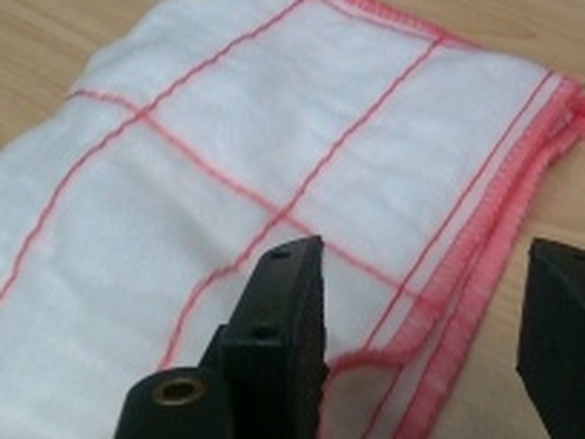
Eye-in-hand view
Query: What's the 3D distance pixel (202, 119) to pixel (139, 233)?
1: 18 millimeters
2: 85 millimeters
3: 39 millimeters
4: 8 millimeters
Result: 3: 39 millimeters
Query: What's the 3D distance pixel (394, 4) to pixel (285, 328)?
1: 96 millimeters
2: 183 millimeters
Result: 2: 183 millimeters
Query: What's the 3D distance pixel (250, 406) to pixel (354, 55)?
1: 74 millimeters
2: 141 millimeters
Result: 2: 141 millimeters
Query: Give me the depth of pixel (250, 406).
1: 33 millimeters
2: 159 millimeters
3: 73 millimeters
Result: 3: 73 millimeters
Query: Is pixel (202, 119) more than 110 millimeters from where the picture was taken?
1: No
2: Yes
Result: 2: Yes
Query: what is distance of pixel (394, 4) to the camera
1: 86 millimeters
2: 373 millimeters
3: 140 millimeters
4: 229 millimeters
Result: 4: 229 millimeters
